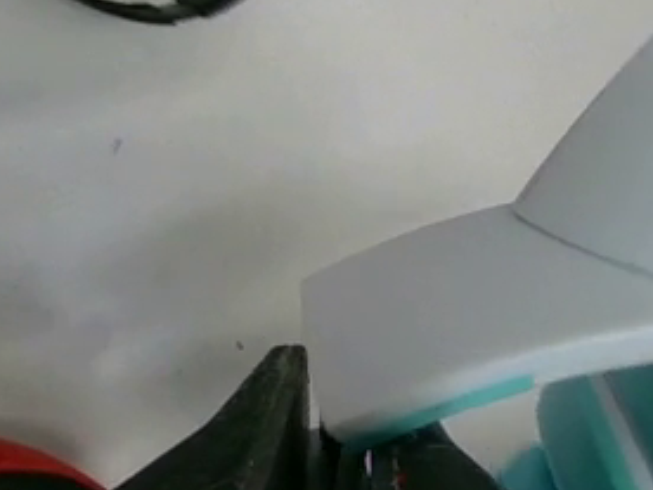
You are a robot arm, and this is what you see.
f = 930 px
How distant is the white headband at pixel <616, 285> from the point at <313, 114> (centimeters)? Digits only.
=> 36.3
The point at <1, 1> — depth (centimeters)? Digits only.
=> 34.2
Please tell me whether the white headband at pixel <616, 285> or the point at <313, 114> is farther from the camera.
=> point at <313, 114>
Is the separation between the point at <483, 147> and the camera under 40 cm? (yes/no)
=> no
